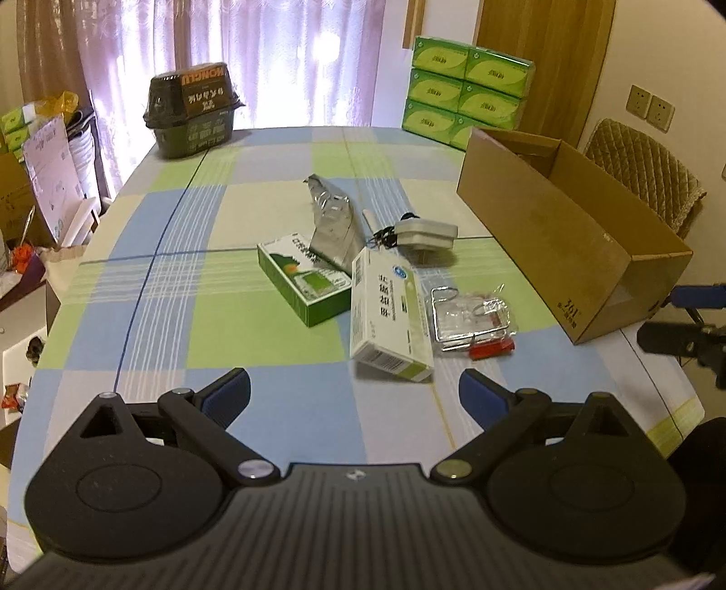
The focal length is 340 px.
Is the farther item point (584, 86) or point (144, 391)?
point (584, 86)

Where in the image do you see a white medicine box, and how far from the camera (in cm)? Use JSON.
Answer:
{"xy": [389, 313], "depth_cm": 28.6}

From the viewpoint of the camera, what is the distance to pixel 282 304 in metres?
0.338

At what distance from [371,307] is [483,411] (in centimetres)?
17.4

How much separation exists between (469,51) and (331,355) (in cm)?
66.8

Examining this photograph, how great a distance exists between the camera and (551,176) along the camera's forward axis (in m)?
0.553

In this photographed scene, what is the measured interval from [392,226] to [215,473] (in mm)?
388

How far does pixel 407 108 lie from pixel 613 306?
639mm

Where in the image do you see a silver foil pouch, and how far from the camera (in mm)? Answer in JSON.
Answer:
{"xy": [333, 218], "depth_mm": 354}

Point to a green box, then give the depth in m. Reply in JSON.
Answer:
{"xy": [301, 277], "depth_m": 0.327}

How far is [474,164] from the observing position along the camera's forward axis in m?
0.476

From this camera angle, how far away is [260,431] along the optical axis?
239mm

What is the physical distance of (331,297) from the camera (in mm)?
314

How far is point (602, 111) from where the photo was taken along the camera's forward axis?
756 mm

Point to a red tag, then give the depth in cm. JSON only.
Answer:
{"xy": [492, 349], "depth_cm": 30.2}

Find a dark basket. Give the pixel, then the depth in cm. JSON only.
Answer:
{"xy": [193, 111], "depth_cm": 50.5}

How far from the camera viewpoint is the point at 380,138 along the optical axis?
701 mm

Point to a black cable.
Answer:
(385, 238)

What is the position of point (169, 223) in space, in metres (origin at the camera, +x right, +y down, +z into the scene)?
(-0.263, -0.094, 0.418)

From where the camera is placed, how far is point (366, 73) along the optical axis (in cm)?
134.1

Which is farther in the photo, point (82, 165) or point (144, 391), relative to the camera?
point (82, 165)

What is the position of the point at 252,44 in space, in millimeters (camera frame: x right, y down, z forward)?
(-458, -1083, 1152)
